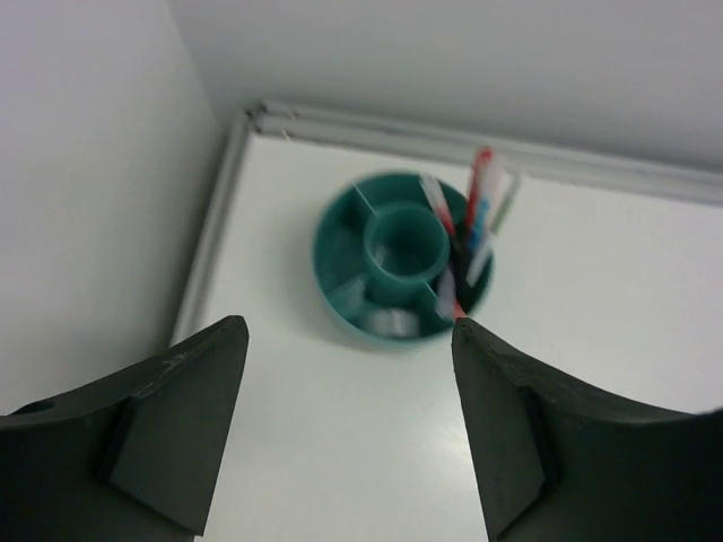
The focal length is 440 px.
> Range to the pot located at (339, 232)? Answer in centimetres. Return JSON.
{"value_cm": 38.5}
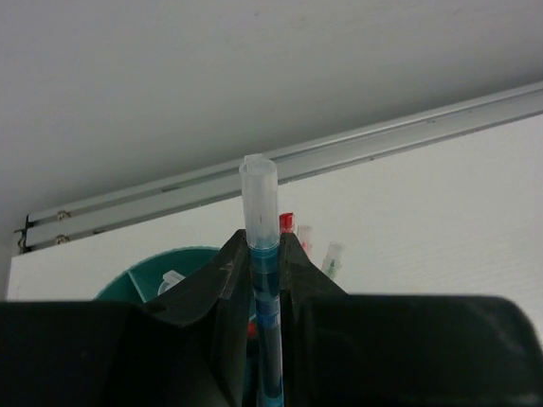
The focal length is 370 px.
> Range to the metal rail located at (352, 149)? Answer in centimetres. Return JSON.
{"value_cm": 39.8}
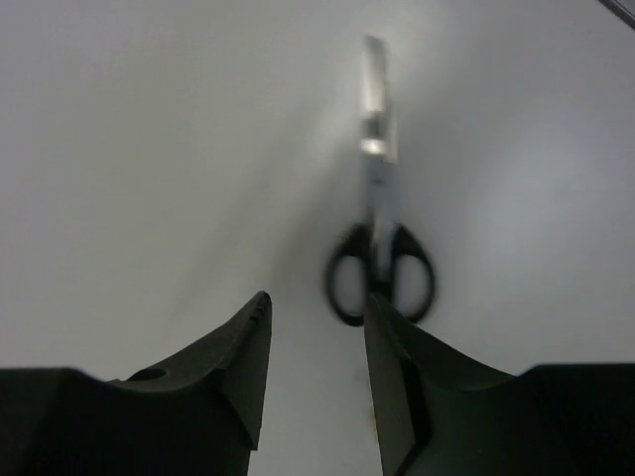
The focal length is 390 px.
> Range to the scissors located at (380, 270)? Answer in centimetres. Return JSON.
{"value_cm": 23.5}
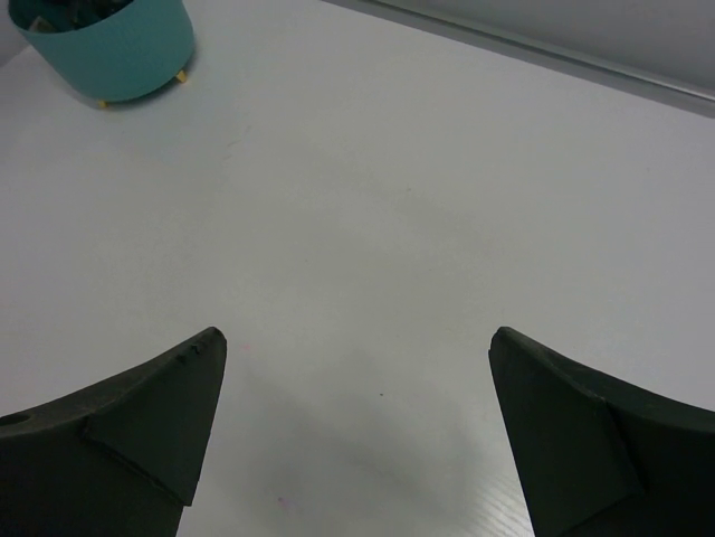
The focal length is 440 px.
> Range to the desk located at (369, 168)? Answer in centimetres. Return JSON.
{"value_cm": 38.7}
